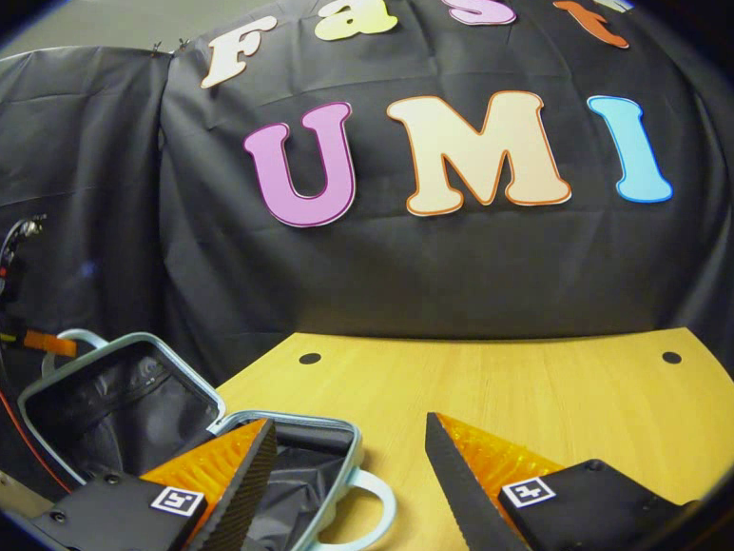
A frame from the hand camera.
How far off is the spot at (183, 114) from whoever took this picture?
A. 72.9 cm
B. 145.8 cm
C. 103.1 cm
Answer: A
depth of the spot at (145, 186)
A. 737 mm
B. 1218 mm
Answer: A
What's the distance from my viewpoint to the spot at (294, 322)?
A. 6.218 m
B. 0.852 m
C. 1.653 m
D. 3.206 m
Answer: B
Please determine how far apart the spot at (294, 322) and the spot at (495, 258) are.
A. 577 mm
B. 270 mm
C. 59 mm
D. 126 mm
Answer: A
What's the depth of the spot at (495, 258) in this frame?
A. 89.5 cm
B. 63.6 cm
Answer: B
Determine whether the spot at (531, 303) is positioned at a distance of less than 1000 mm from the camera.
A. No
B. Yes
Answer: B
